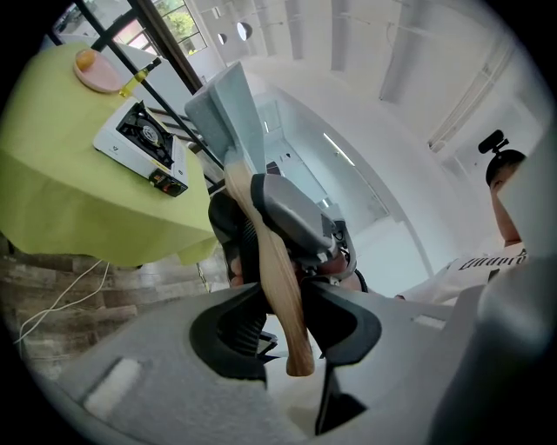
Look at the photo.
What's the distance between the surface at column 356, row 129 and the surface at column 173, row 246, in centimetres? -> 211.6cm
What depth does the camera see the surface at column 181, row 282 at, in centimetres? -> 91.1cm
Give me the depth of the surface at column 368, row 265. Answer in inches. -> 85.3in
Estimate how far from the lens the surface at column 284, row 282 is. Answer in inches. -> 3.5in
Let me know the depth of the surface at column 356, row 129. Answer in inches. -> 54.1in
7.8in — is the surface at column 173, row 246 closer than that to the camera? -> No
